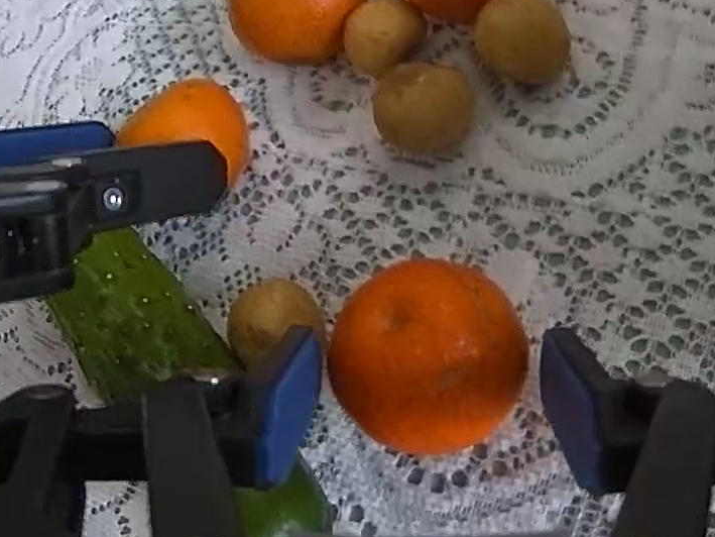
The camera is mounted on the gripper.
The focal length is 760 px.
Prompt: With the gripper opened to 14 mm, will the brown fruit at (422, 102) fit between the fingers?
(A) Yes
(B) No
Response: B

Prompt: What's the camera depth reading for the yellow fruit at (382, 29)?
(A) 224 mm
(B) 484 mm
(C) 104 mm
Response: A

